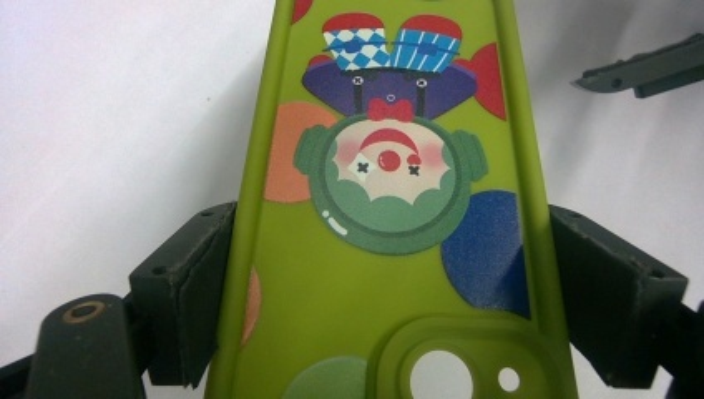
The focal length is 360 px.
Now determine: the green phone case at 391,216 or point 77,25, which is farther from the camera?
Point 77,25
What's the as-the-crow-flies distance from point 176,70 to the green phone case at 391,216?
144 millimetres
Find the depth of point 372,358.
70 millimetres
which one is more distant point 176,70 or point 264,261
Point 176,70
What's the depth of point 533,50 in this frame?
186 millimetres
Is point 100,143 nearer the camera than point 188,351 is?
No
